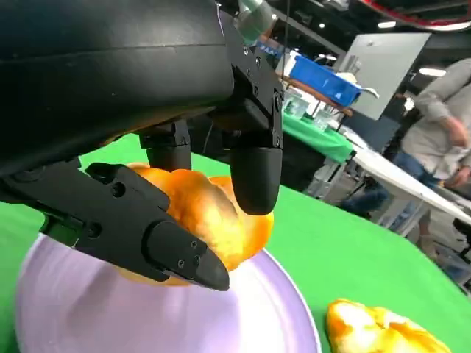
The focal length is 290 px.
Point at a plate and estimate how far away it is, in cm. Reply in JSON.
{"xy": [77, 307], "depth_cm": 16.6}
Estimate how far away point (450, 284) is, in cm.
50.0
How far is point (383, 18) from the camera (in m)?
5.433
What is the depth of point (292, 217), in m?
0.441
